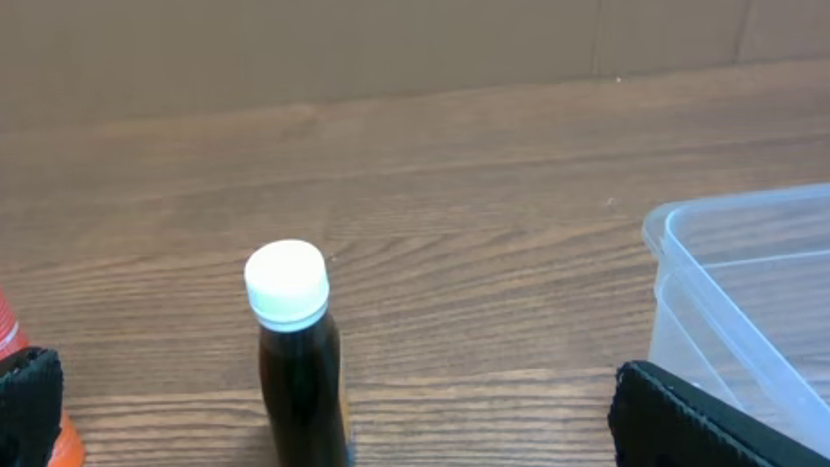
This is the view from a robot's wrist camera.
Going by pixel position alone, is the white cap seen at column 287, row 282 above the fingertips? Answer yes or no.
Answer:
Yes
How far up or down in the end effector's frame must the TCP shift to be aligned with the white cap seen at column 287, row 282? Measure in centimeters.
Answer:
Down 5.0 cm
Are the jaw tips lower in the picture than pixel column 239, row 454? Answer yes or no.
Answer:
No
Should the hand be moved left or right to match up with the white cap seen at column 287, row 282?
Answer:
Left
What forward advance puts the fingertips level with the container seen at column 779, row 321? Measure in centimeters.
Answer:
About 14.6 cm
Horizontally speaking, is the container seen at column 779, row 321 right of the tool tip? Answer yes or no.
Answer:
Yes
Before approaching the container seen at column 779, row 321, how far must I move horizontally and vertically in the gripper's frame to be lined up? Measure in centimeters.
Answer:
Right 21.3 cm; down 11.1 cm
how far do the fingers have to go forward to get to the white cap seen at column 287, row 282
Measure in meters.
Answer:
About 0.096 m
